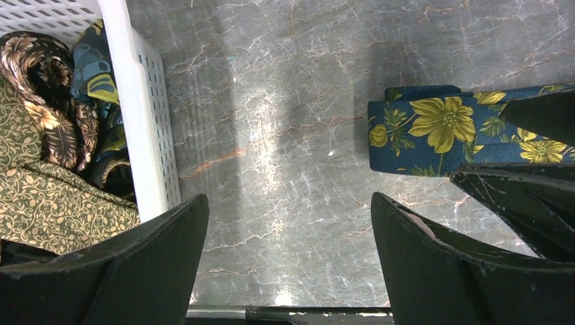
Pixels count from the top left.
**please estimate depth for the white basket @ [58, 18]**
19.9 centimetres.

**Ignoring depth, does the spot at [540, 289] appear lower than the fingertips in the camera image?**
Yes.

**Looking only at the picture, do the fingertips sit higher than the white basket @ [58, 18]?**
No.

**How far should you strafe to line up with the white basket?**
Left: 15.7 centimetres.

